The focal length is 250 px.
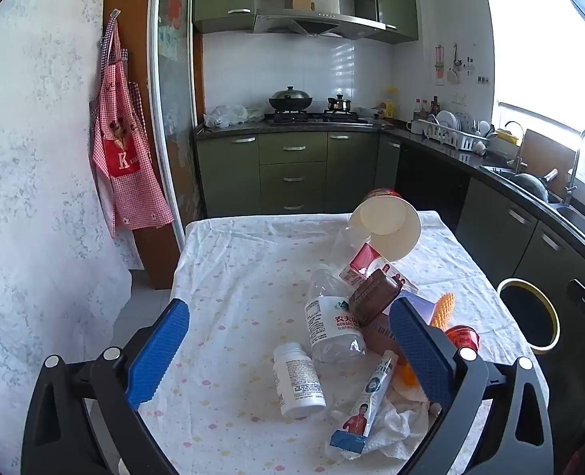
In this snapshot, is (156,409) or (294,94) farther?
(294,94)

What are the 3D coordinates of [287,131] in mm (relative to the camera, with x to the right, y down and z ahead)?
(-26, -683, 1478)

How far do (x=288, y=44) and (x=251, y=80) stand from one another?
17.59 inches

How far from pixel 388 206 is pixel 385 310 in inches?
8.58

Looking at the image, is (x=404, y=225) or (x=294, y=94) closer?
(x=404, y=225)

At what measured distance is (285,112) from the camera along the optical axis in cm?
164.4

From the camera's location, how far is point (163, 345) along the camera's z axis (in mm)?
78

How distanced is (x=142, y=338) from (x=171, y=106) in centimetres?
126.3

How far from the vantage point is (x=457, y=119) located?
1217 mm

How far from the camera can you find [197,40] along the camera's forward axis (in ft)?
4.376

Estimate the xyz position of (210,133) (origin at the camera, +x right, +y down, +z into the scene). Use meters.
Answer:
(-0.515, -0.653, 1.385)

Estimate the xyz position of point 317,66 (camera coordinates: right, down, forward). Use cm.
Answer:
(21.7, -143.3, 168.9)

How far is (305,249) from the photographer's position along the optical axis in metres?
0.483

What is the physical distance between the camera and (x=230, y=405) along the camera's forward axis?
0.750 ft

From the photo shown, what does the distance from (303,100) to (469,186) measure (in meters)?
1.225

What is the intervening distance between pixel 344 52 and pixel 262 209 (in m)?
1.551

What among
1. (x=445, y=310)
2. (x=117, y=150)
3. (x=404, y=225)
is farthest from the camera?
(x=117, y=150)

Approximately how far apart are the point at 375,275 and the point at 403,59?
228.5cm

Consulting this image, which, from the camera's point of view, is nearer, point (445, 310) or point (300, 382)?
point (300, 382)

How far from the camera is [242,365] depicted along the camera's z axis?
27.5 centimetres

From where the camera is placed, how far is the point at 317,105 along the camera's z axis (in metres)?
1.868

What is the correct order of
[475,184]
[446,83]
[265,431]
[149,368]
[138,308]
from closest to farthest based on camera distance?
[149,368] → [265,431] → [475,184] → [138,308] → [446,83]

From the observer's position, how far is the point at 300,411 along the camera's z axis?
0.203 meters
